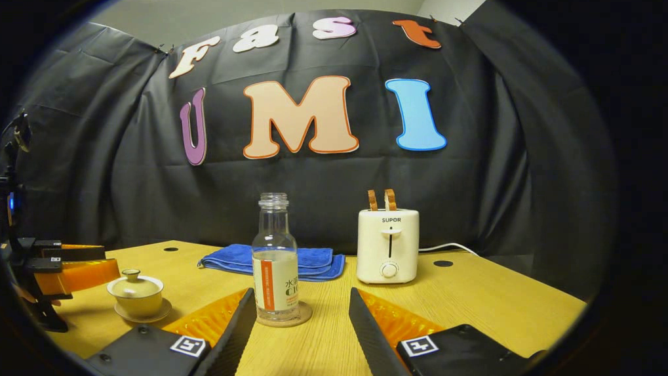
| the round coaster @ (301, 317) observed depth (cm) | 23.8 |
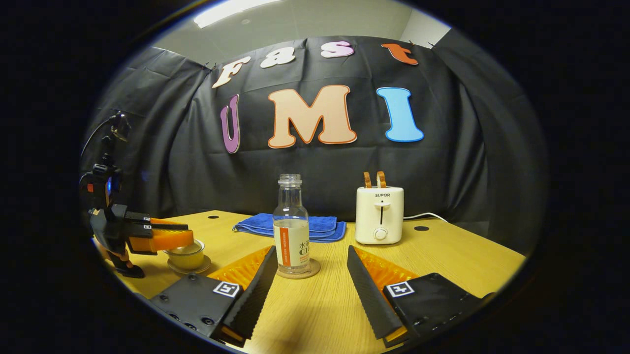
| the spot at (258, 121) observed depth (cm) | 67.8 |
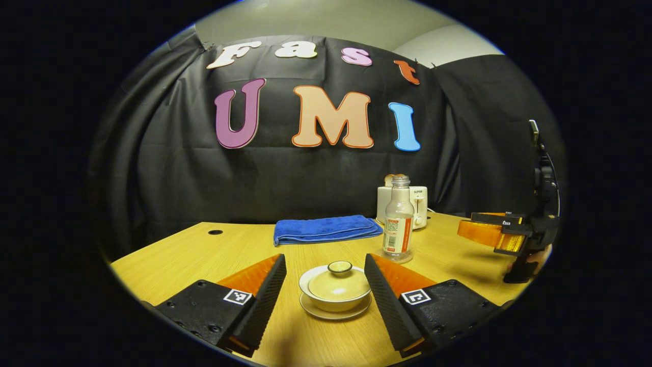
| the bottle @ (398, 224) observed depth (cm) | 27.0 |
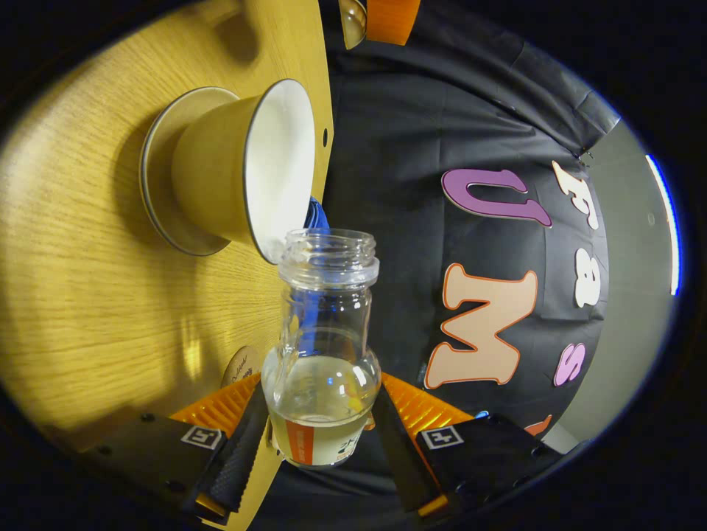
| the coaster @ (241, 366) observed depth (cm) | 19.5 |
